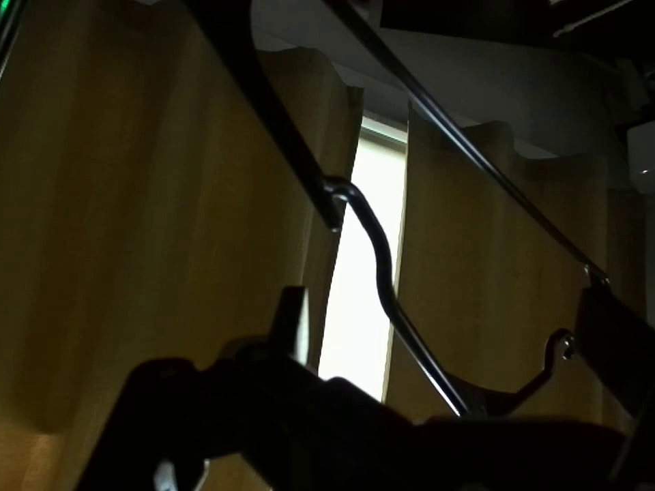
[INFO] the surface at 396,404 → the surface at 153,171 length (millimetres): 760
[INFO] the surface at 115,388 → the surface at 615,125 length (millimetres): 1800
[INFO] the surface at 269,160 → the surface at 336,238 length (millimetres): 247
